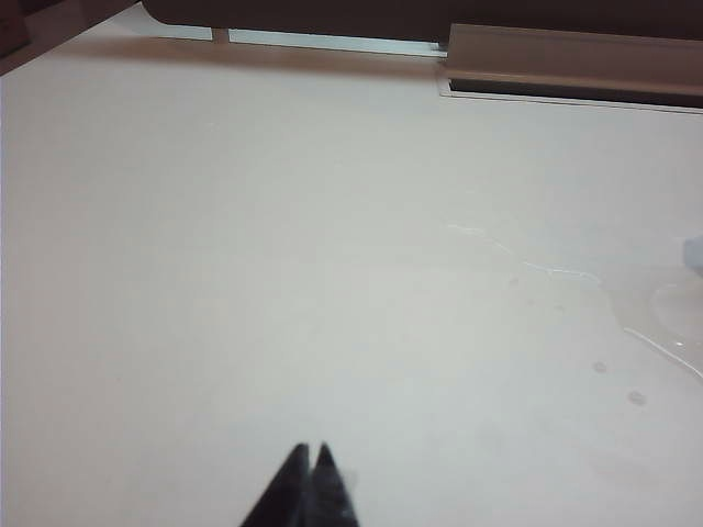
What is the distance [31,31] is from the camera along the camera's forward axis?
2.956m

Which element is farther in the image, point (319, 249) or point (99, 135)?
point (99, 135)

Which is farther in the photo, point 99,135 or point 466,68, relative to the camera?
point 466,68

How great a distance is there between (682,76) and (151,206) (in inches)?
26.65

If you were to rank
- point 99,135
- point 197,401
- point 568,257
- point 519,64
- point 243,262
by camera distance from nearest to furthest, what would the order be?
point 197,401, point 243,262, point 568,257, point 99,135, point 519,64

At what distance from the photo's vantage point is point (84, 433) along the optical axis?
0.745 ft

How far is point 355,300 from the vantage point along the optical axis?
306mm

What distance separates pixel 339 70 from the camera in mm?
646

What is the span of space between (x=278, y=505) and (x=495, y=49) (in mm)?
684

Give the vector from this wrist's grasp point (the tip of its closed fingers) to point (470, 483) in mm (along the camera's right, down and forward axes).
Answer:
(57, 57, 123)

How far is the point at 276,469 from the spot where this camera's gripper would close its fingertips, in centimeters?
13.7

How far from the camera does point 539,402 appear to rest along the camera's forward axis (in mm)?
253

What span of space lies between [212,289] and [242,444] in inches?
4.34

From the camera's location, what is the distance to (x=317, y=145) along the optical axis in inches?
18.61

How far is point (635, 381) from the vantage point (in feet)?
0.876

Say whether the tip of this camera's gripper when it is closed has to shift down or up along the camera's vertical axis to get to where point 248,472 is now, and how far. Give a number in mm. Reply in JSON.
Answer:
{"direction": "down", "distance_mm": 52}

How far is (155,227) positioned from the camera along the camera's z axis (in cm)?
35.4

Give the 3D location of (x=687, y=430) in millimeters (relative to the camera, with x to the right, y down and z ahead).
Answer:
(159, 81, 244)

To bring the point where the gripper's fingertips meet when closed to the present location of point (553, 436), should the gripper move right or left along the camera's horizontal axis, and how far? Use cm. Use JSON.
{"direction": "right", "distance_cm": 10.0}

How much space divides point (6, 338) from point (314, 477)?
0.253m

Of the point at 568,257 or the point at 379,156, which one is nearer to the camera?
the point at 568,257

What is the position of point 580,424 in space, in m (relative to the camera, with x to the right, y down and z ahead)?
(0.107, 0.078, 0.244)

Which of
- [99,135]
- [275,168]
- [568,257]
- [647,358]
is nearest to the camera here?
[647,358]

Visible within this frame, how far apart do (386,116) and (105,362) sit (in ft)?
1.250

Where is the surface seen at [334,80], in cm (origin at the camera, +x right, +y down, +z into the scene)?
(-3.3, -22.7, 61.5)

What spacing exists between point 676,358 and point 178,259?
30.6cm

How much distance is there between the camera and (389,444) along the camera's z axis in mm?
231
